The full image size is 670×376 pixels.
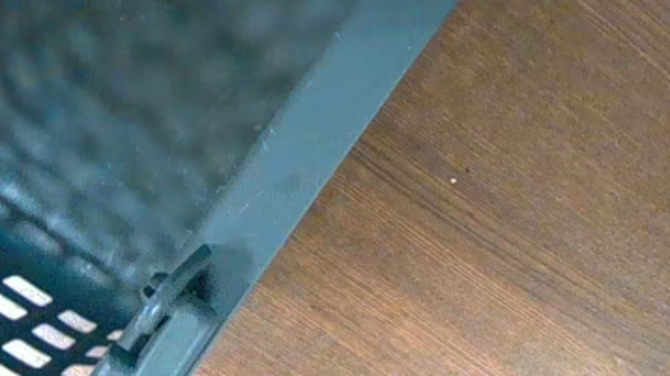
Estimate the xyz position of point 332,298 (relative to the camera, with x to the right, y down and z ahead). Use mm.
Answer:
(-1, 74, 411)

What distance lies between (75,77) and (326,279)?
19.3cm

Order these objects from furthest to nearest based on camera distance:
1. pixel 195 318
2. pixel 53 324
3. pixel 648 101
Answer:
pixel 648 101 → pixel 53 324 → pixel 195 318

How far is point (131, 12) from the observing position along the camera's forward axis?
0.387 m

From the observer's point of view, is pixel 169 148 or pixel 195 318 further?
pixel 169 148

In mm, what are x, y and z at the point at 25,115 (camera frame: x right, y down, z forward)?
(-179, -42, 396)

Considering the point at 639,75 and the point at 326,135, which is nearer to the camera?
the point at 326,135

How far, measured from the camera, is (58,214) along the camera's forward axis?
15.61 inches

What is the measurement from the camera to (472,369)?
0.402 m

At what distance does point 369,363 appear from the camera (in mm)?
410

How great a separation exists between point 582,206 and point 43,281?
34.0 cm

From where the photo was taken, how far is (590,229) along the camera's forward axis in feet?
1.283

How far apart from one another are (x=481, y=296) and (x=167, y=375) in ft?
0.766

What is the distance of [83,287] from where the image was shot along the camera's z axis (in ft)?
1.299

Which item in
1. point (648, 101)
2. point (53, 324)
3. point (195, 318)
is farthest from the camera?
point (648, 101)

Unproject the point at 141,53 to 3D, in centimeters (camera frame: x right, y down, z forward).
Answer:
(-11.1, -7.8, 38.8)

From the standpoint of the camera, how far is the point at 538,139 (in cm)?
39.3

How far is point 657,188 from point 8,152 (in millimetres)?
410

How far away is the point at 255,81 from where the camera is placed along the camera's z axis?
1.246 feet

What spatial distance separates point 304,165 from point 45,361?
188 millimetres

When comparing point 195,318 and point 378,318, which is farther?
point 378,318

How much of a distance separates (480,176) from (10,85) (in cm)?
28.9

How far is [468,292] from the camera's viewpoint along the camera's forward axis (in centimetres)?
40.1
